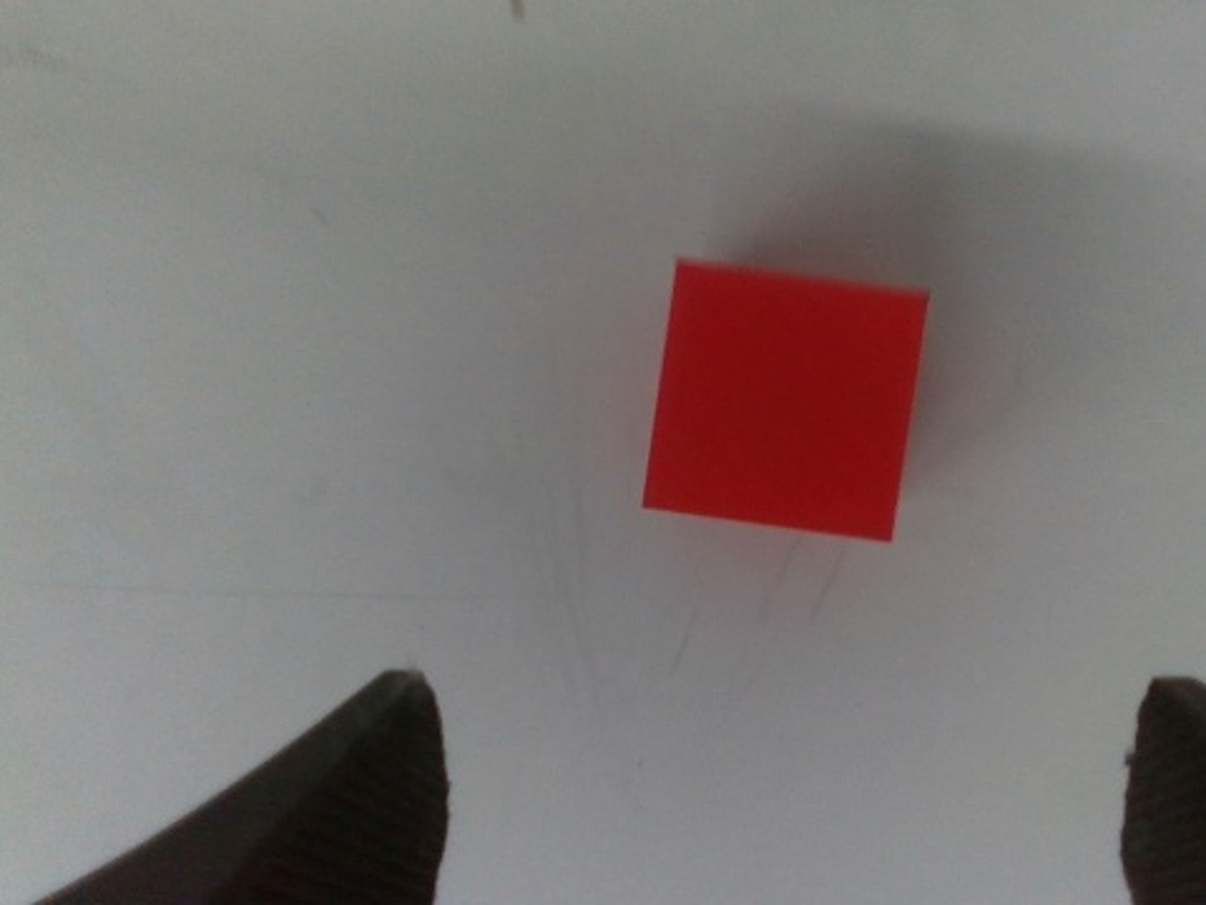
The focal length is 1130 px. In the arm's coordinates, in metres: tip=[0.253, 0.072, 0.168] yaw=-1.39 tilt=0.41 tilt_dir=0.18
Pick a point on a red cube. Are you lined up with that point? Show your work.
Red cube: at (790, 348)
Spot straight below the gripper: (753, 629)
Gap right in the picture ≈ 0.007 m
Gap up in the picture ≈ 0.059 m
Picture right, in the arm's axes = (cos(yaw), sin(yaw)) = (cos(-1.39), sin(-1.39)) = (0.180, -0.984)
Picture up, in the arm's axes = (-sin(yaw), cos(yaw)) = (0.984, 0.180)
Move = gap right · picture right + gap up · picture up = 0.007 · (0.180, -0.984) + 0.059 · (0.984, 0.180) = (0.059, 0.004) m
Target = tip + move = (0.253, 0.072) + (0.059, 0.004) = (0.312, 0.076) m
Length of the move = √(0.059² + 0.004²) = 0.059 m
Lined up (within 0.02 m)? 0.059 ≥ 0.02, so no
